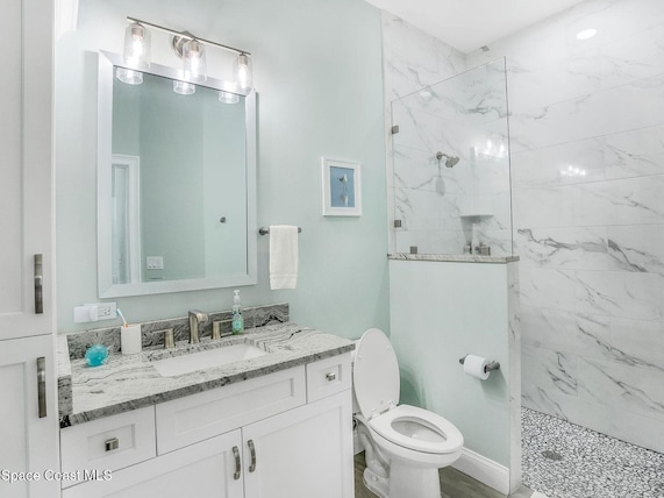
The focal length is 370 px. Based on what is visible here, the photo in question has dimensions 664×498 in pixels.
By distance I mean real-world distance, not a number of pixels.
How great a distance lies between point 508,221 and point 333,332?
3.93ft

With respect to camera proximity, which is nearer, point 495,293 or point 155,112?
point 155,112

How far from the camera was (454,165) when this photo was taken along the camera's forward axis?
2366 millimetres

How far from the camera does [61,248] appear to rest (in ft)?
4.68

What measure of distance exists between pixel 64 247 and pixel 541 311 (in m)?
3.06

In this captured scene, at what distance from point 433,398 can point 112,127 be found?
2.26 meters

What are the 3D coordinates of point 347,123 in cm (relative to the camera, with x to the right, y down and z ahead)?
(9, -79, 234)

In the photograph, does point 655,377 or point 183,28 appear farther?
point 655,377

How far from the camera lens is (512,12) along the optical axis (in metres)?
2.67

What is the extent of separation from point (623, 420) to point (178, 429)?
2750 mm

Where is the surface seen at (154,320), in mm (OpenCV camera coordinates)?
(-784, 314, 1612)

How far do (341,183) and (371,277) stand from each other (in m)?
0.66

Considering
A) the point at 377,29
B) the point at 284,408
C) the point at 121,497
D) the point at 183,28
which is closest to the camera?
the point at 121,497

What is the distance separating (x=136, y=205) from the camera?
160cm

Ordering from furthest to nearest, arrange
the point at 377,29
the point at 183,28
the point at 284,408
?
the point at 377,29 > the point at 183,28 > the point at 284,408

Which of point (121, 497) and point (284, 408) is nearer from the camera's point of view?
point (121, 497)

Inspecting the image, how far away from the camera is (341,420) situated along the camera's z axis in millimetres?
1603

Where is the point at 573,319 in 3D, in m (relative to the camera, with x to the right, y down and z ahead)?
(1.73, 0.50, 2.68)

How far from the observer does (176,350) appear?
1.55 m

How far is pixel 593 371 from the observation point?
2.58 m

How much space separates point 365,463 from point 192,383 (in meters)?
1.52

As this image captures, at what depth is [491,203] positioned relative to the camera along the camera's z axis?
220cm

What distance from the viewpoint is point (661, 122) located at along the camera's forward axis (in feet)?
7.49
